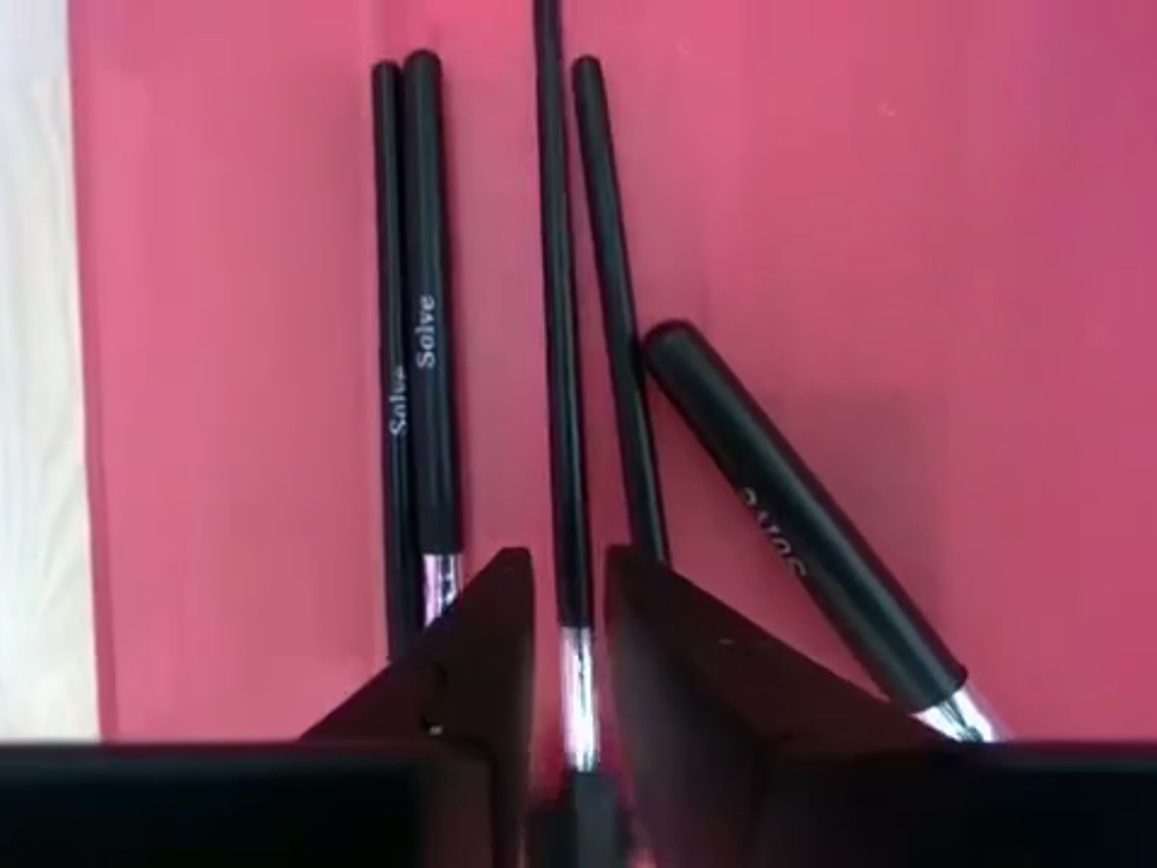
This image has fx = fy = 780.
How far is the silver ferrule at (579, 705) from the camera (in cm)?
12.6
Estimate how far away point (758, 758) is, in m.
0.06
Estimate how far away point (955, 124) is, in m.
0.12
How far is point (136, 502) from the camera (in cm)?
14.2
